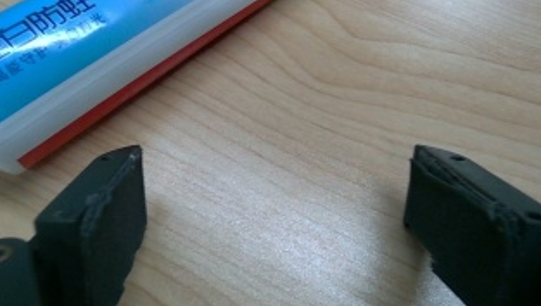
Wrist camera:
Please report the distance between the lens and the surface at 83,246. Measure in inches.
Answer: Roughly 2.3 inches.
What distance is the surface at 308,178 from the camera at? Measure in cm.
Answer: It's roughly 11.4 centimetres from the lens.
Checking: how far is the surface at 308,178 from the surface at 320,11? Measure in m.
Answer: That's roughly 0.070 metres.
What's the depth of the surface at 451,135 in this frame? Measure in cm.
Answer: It's about 12.3 centimetres away.
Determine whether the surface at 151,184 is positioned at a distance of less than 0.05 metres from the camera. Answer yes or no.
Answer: no
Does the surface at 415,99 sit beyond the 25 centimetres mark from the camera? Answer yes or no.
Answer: no
